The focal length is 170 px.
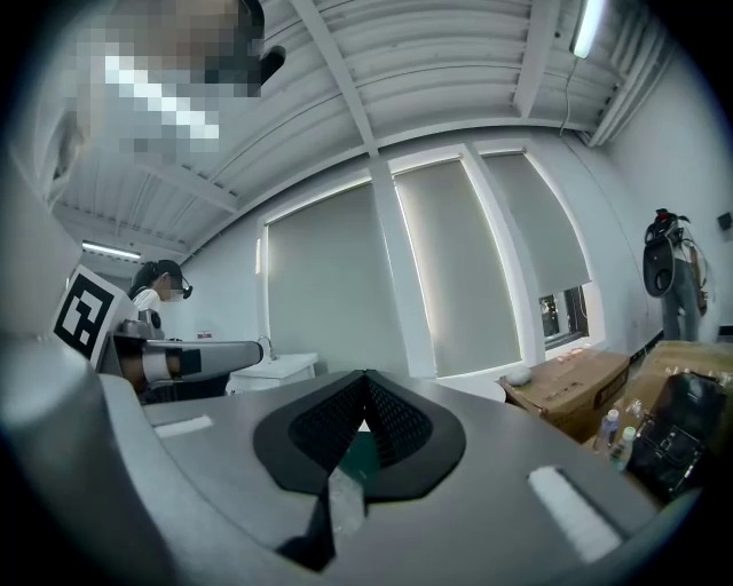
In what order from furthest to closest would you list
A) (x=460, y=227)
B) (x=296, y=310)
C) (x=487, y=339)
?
(x=296, y=310) > (x=460, y=227) > (x=487, y=339)

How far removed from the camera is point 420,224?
1486 mm

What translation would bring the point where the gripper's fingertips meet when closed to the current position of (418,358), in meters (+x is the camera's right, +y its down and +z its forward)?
(0.393, 0.485, 1.132)

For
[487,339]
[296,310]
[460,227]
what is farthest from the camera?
[296,310]

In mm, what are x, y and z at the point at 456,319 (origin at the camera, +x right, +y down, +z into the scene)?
(725, 260, 1320)

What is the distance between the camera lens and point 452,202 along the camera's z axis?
1416mm

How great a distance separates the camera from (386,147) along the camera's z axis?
148.7 cm

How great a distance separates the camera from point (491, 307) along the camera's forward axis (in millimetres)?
1241

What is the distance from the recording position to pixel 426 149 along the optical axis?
53.41 inches

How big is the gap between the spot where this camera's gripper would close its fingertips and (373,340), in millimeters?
1450

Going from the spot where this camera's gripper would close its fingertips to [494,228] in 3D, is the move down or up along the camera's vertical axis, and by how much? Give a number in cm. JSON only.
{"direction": "up", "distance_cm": 57.1}

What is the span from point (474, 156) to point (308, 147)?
63.02 inches

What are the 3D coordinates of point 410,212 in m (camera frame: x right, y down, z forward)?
(0.401, -0.713, 1.528)

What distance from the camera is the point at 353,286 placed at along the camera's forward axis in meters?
1.606

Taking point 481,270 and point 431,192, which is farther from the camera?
point 431,192

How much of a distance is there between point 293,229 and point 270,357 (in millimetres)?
1439

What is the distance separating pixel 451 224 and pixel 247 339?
247.9 cm

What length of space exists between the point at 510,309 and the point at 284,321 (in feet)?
7.206

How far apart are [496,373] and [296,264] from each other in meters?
2.161

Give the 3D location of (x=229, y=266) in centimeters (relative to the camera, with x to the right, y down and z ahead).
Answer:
(-193.4, -31.0, 204.5)

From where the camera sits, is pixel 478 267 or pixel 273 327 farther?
pixel 273 327

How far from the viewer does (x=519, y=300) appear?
1.106 m

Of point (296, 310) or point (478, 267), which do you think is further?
point (296, 310)

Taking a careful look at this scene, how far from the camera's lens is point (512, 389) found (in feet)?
2.219

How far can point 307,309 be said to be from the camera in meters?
1.728

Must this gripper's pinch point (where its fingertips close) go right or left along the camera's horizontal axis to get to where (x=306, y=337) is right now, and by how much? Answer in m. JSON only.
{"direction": "left", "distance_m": 0.627}

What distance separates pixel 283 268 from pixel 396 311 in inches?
53.86
